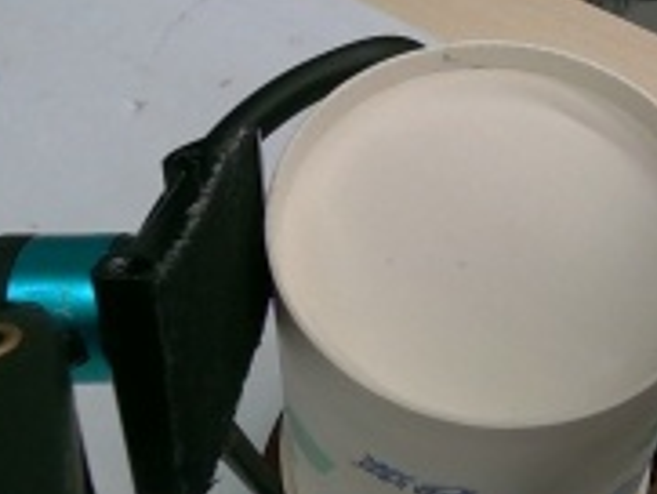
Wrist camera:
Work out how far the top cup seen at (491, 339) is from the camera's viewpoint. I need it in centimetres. 8.6 cm
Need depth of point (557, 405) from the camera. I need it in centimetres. 8.1 cm
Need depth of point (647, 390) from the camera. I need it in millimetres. 82 mm
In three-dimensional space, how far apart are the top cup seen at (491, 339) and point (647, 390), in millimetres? 18 mm
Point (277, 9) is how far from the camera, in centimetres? 32.0 cm
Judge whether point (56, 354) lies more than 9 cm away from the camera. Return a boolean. false
